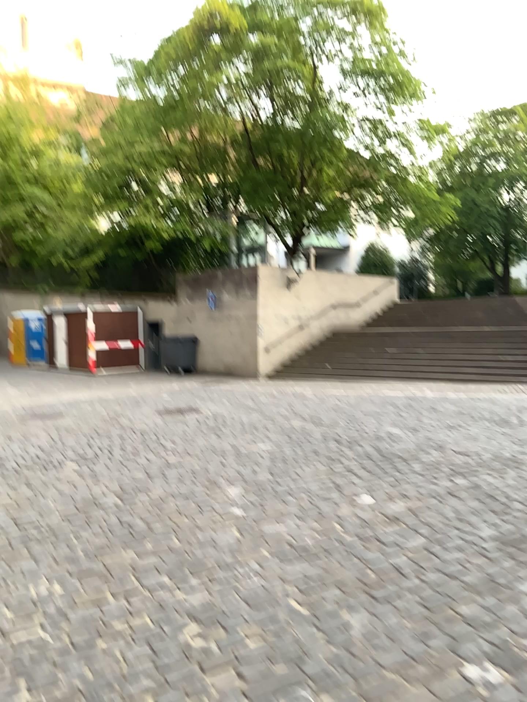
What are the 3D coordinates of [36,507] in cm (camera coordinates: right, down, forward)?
(-183, 127, 468)

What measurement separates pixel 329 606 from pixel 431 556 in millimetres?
849

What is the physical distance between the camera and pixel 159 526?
13.6 feet

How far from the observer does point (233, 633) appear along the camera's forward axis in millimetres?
2689

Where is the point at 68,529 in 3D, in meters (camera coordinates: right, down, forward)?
(-1.39, 1.28, 4.16)

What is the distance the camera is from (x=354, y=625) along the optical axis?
274 centimetres

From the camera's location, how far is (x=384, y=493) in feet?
15.4

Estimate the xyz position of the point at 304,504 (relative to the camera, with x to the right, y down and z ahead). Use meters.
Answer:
(0.31, 1.19, 4.49)

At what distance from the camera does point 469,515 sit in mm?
4102

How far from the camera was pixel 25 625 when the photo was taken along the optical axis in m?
2.84

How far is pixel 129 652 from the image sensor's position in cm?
257

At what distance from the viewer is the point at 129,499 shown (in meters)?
4.78

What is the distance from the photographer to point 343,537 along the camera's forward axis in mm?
3801

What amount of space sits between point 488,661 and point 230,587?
1.32m
